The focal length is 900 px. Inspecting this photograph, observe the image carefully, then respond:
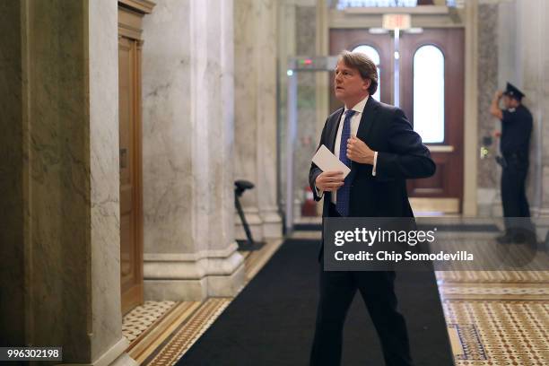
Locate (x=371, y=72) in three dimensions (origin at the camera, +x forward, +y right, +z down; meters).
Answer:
(3.77, 0.41, -0.46)

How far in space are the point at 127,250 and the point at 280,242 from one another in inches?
165

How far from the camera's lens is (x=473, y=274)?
824 cm

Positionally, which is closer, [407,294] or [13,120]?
[13,120]

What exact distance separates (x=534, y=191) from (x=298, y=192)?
320cm

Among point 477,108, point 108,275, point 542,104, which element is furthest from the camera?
point 477,108

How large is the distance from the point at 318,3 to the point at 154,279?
6773mm

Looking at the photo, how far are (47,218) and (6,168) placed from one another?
30 centimetres

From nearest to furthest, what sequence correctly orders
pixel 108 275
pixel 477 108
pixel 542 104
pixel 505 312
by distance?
1. pixel 108 275
2. pixel 505 312
3. pixel 542 104
4. pixel 477 108

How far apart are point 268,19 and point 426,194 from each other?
3.57m

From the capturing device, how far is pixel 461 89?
12469 mm

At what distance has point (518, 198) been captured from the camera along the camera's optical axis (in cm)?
962

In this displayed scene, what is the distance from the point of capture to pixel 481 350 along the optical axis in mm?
5250

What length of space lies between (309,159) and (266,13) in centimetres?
250

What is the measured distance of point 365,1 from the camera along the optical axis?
41.1 ft

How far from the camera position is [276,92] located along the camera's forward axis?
432 inches

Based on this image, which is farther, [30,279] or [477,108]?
[477,108]

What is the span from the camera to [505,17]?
12.4 metres

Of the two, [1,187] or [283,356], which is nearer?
[1,187]

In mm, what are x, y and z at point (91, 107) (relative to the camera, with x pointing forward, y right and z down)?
(4203, -854, -355)

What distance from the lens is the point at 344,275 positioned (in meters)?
3.76

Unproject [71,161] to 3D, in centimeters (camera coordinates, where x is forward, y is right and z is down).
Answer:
(419, -95, -10)

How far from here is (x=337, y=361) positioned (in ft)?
12.4
